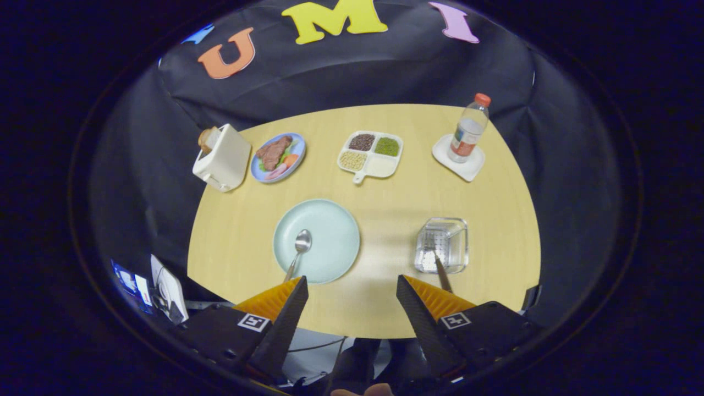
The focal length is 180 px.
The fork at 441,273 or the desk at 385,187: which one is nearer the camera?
The fork.

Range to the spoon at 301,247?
37.0 cm.

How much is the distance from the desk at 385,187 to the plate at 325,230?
18.5 cm.

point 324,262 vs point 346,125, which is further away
Point 346,125.

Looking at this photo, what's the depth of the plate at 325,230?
38.8 cm.

